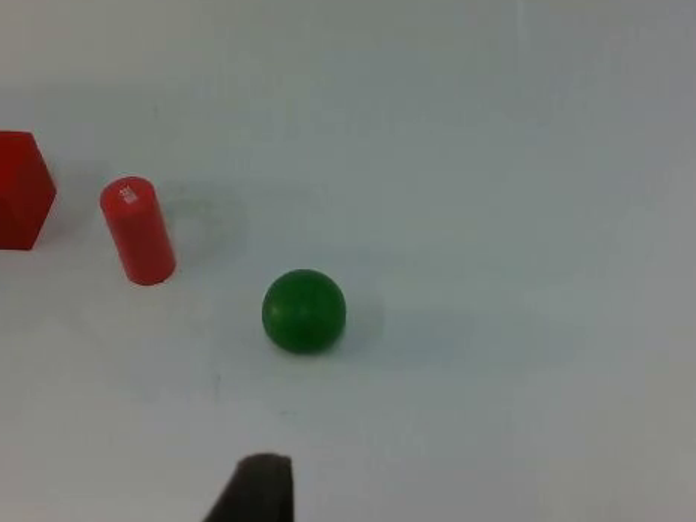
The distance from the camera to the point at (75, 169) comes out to 57.7 cm.
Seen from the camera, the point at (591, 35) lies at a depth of 64.9 cm.
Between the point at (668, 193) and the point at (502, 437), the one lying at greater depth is the point at (668, 193).
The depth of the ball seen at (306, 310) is 45.3 cm.
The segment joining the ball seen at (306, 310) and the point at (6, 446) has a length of 16.1 cm.
